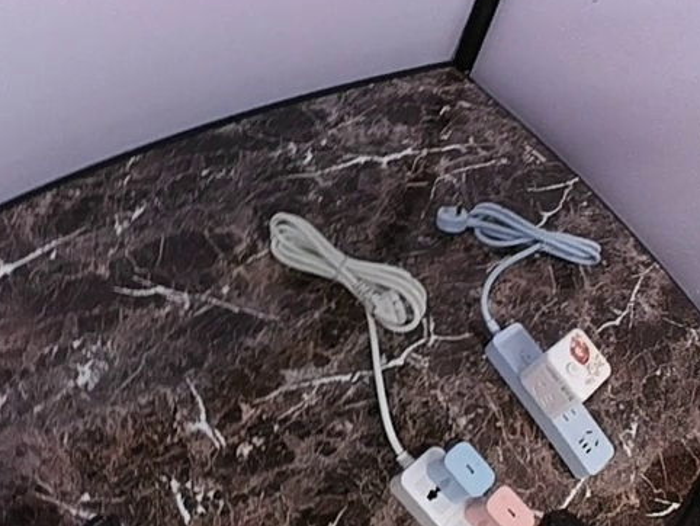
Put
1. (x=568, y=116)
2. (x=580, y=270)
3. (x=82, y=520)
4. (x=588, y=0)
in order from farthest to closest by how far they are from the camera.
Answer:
(x=568, y=116) → (x=588, y=0) → (x=580, y=270) → (x=82, y=520)

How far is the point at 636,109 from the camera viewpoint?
0.647 m

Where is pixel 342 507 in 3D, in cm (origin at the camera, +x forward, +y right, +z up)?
(38.1, -0.5, -20.3)

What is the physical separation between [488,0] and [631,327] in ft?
1.896

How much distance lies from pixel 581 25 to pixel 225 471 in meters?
0.771

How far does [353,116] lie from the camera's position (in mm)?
675

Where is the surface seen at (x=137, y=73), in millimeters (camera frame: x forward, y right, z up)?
(512, -243, 222)

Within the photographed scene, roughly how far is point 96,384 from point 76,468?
80mm

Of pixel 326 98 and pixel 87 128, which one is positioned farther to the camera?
pixel 326 98

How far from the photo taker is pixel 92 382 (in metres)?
0.396

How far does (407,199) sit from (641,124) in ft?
1.314

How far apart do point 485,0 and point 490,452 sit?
718 millimetres

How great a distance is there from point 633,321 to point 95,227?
65.3cm

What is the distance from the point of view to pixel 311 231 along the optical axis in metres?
0.500

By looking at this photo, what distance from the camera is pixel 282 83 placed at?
2.196ft

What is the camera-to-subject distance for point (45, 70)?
429 mm

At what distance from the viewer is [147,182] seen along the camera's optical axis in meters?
0.540

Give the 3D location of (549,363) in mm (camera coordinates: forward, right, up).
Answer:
(406, 175, -86)

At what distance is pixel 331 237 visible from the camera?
0.543 m

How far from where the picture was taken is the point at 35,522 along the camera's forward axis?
31.4 centimetres

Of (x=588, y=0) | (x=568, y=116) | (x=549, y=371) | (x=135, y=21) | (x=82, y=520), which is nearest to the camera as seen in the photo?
(x=82, y=520)

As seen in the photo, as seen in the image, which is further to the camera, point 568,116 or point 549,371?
point 568,116

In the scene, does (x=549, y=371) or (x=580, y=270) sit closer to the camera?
(x=549, y=371)
